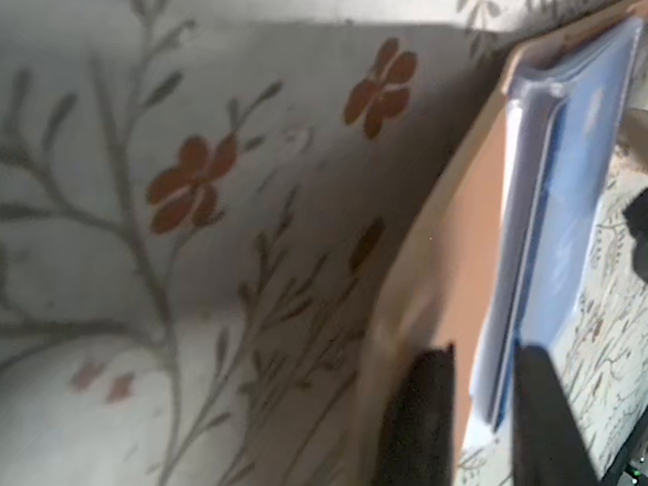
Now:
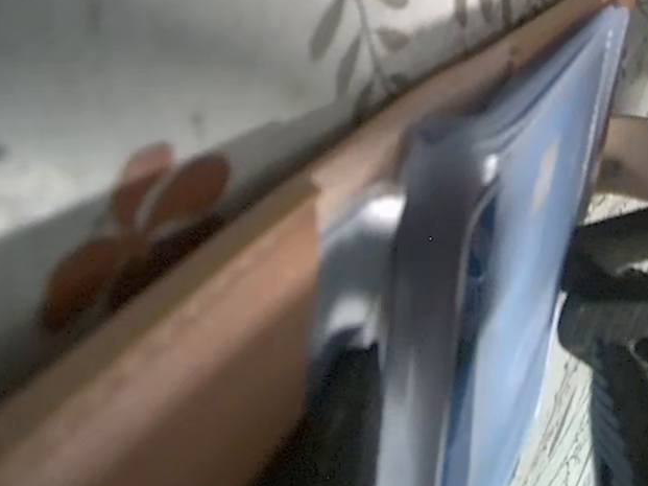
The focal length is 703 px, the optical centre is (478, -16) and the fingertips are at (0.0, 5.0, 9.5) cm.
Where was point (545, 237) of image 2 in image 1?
[590, 154]
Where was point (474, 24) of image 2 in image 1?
[536, 13]
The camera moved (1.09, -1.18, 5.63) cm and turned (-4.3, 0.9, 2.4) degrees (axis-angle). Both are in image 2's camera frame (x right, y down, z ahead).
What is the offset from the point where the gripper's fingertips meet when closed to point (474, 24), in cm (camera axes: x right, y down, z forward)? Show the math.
In image 1: (536, 13)
Lens distortion: small
Corrected for the turn = (536, 13) rotated by (4.3, -0.9, -2.4) degrees = (525, -42)
Parallax in y = -42 − 24 = -66 px
Pixels from centre = -42 − (-16) = -26 px
Depth = (focal length × move down − pixels from centre × move ahead) ÷ parallax = (703 × (-1.18) − (-26) × 5.63) ÷ (-66) = (-829.54 − (-146.38)) ÷ (-66) = -683.16 ÷ (-66) = 10.4 cm
Right of the camera = (x − centre x) × depth ÷ focal length = (474 − 478) × 10.4 ÷ 703 = -0.1 cm
Down from the camera = (y − centre y) × depth ÷ focal length = (24 − (-16)) × 10.4 ÷ 703 = 0.6 cm
Offset = (right, down, depth) − fingertips = (-0.1, 0.6, 10.4) − (0.0, 5.0, 9.5) = (-0.1, -4.4, 0.9) cm
Would the fingertips close on that exact spot? no
